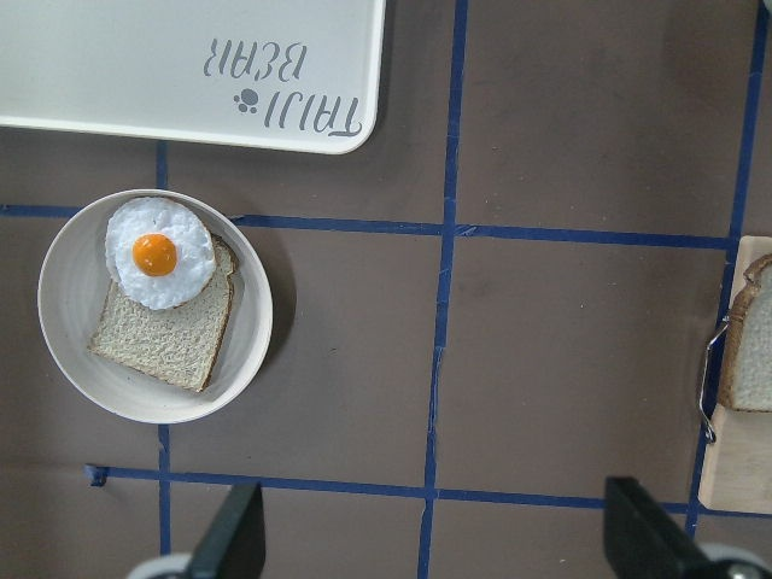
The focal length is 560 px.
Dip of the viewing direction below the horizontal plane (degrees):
81 deg
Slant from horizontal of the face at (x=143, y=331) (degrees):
1 deg
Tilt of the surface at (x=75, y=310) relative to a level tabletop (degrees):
30 deg
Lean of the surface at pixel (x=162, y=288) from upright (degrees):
82 deg
